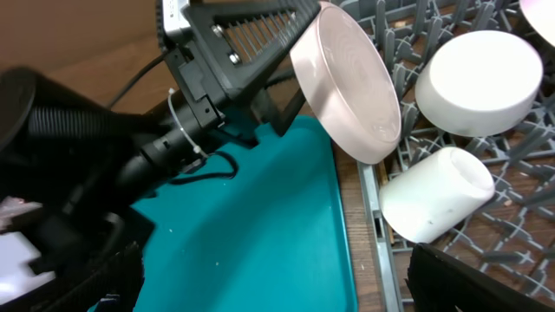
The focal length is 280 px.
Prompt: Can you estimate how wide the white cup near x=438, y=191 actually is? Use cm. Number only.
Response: 6.4

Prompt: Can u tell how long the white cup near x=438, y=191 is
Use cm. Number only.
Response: 9.9

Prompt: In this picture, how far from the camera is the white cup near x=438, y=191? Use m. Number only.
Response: 0.248

